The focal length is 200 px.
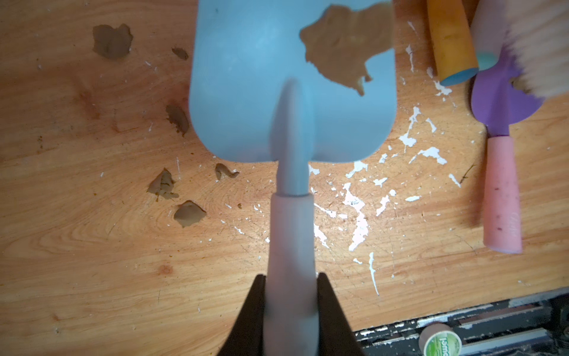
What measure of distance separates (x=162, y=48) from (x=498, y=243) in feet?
1.15

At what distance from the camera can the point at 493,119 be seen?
0.645 ft

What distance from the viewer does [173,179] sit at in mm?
198

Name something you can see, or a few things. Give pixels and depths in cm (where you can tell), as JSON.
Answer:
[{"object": "brush bristles", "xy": [541, 46]}, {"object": "light-blue hand trowel", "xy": [262, 92], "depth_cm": 7.6}]

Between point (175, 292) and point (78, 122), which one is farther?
point (175, 292)

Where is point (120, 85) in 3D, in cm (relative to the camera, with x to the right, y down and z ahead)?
(-15.4, -7.5, 18.3)

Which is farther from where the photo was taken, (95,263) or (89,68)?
(95,263)

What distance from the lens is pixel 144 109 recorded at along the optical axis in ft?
0.61

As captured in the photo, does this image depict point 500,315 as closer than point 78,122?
No

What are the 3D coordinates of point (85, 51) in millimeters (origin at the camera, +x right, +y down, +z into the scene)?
(-181, -101, 177)

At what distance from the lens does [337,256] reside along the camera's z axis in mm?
217

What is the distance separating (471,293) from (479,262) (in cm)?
3.6

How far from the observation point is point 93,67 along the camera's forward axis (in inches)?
7.07

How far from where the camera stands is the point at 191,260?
0.21 metres

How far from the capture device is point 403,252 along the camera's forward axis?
0.721 feet

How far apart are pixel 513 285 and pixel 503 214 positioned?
0.12 metres

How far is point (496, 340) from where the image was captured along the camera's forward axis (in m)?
0.24

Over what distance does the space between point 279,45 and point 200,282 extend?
0.23 metres
